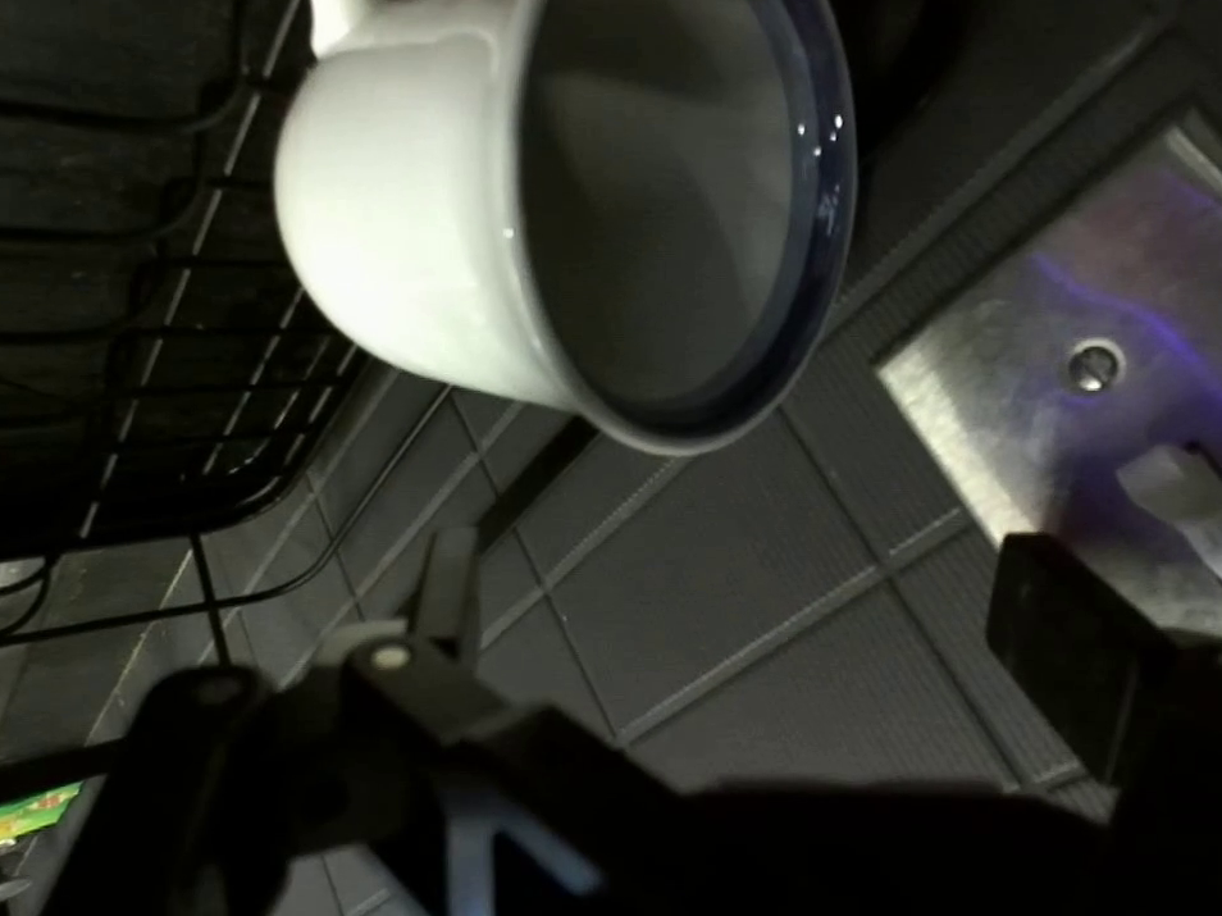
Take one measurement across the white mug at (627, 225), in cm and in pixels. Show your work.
True span ≈ 11.4 cm
Edge pixels: (278, 225), (853, 225)
Span in pixels = 853 - 278 = 575 px
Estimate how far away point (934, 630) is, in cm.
18.8
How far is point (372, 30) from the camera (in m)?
0.169
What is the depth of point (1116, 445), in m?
0.158
